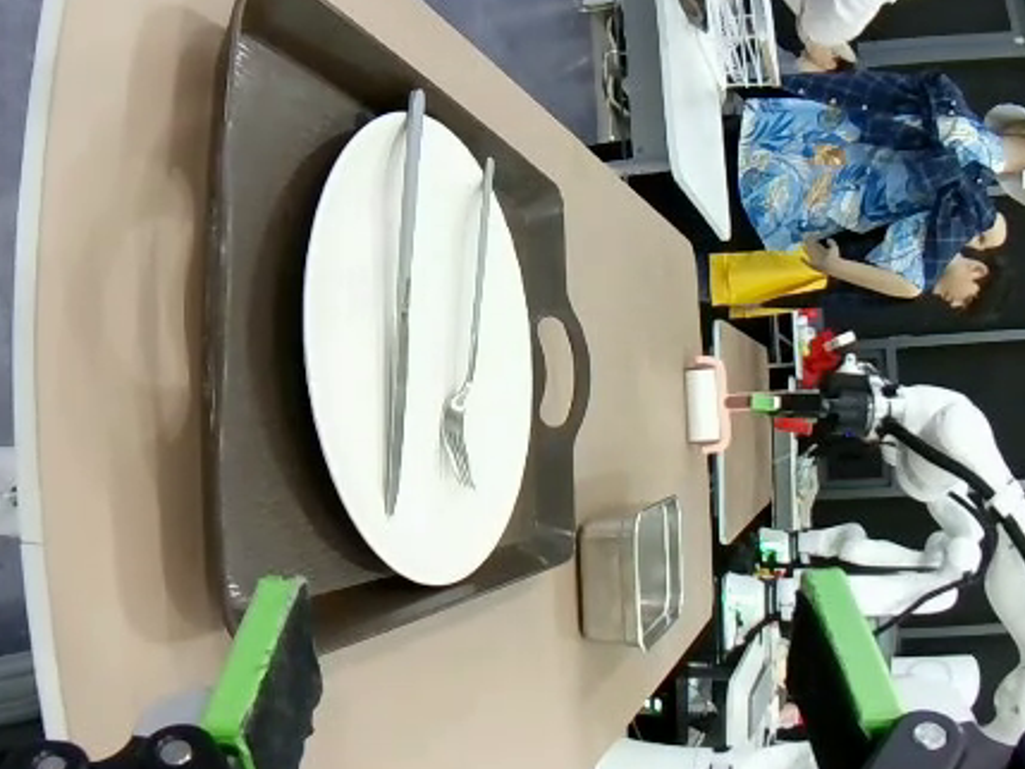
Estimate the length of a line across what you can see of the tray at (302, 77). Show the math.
Actual size ≈ 28.6 cm
Edges: (397, 58), (397, 626)
Size in the image = 626 - 58 = 568 px
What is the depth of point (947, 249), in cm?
184.7
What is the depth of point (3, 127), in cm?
106.5
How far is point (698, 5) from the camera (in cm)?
158.3
